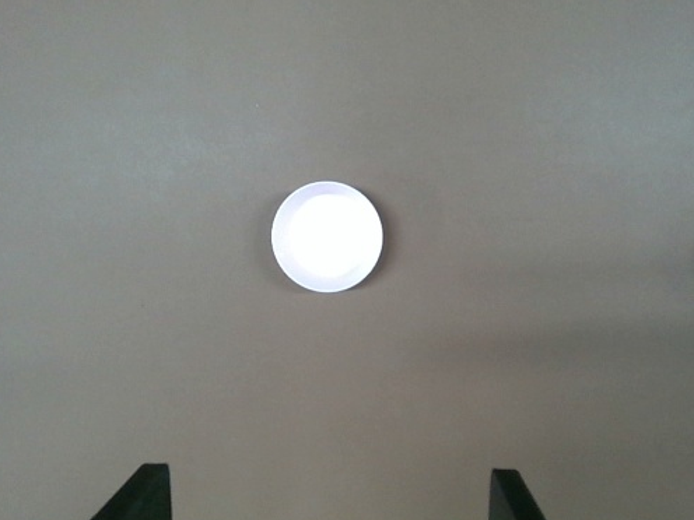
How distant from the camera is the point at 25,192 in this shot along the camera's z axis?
63.8 cm

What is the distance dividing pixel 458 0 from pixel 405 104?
122 mm

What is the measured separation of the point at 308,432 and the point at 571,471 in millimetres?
328

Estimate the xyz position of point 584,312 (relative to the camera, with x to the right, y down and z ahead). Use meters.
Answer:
(0.279, 0.062, 0.624)

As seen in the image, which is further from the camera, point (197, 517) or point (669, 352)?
point (197, 517)

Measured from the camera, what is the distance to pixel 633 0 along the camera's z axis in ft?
1.938

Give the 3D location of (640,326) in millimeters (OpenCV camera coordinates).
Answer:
(346, 78, 622)

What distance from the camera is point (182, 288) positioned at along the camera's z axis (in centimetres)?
64.3

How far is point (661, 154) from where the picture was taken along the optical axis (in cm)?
60.4

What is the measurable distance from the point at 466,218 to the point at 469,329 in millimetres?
129

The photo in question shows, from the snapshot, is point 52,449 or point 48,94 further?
point 52,449

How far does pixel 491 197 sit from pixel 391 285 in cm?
15.3

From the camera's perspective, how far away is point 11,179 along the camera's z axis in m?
0.638

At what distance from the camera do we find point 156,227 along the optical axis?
0.637m

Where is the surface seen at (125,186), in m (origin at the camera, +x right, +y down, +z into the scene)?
(-0.253, -0.083, 0.634)

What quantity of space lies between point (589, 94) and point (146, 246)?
53.1cm

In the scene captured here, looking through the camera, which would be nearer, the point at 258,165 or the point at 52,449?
the point at 258,165

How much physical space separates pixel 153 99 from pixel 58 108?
10.8 cm

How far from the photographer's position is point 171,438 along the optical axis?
660mm

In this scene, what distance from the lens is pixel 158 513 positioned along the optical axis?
0.142 meters

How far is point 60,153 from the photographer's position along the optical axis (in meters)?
0.633
